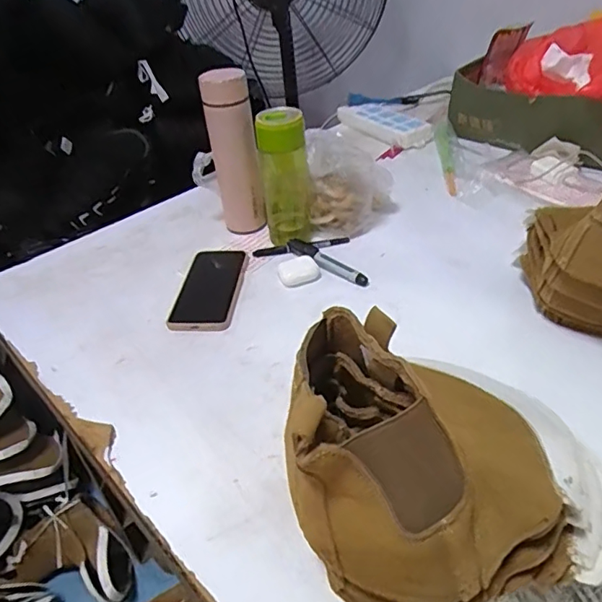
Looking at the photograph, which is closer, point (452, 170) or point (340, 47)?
point (452, 170)

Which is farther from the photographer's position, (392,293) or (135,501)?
(392,293)

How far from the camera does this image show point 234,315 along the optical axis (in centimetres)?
66.9

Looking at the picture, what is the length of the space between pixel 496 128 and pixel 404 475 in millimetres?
902

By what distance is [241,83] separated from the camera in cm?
70.0

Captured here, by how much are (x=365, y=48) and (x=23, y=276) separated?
1.090m

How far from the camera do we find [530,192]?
878 millimetres

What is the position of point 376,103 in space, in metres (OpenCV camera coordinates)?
(0.177, -0.464, 1.230)

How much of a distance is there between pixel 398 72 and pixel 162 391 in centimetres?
128.5

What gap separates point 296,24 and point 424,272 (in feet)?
3.272

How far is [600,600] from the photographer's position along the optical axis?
0.208 m

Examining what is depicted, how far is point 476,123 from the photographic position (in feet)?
3.331

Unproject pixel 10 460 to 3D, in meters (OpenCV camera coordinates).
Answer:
(-0.655, 0.359, 1.181)

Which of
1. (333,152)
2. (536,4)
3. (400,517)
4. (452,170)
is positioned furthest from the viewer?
(536,4)

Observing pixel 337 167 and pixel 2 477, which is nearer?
pixel 337 167

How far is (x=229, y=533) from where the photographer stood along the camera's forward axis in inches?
17.08

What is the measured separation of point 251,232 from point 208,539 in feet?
1.659

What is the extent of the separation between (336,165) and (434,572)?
21.52 inches

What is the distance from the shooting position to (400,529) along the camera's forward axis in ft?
0.925

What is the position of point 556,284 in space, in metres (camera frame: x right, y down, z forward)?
(0.274, -0.017, 0.560)

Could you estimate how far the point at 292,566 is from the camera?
0.408 m

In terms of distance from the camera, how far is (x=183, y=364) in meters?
0.614

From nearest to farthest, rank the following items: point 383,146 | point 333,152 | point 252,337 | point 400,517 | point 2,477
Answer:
point 400,517
point 252,337
point 333,152
point 383,146
point 2,477
